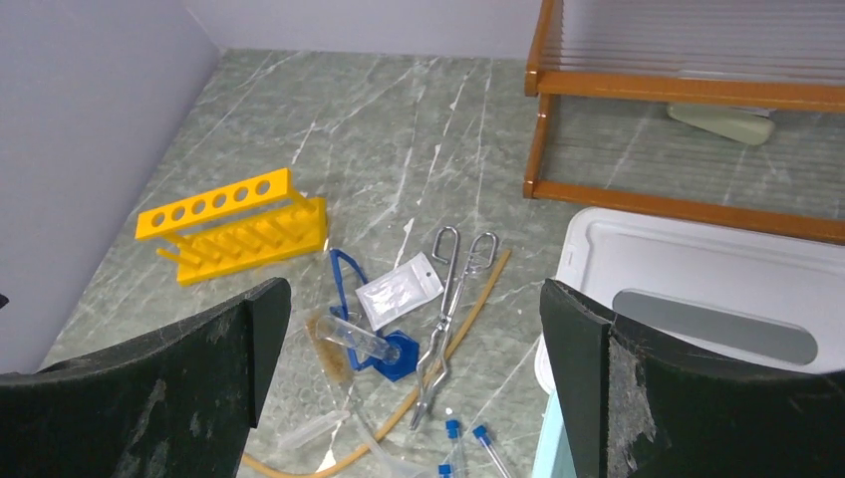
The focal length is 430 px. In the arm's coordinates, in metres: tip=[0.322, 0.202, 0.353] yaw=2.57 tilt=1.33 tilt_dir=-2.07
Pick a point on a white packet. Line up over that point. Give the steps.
White packet: at (409, 286)
Where the gripper would land: (515, 394)
Offset right in the picture ≈ -0.116 m
Offset up in the picture ≈ 0.126 m
Picture right, in the arm's axes = (cos(yaw), sin(yaw)) = (cos(2.57), sin(2.57)) = (-0.841, 0.541)
Picture up, in the arm's axes = (-sin(yaw), cos(yaw)) = (-0.541, -0.841)
Move = offset right × picture right + offset up × picture up = -0.116 × (-0.841, 0.541) + 0.126 × (-0.541, -0.841) = (0.029, -0.169) m
Target = tip + move = (0.322, 0.202) + (0.029, -0.169) = (0.351, 0.033) m
Length of the move = √(0.029² + (-0.169)²) = 0.171 m
Lined up before moving (within 0.02 m)? 0.171 ≥ 0.02, so no
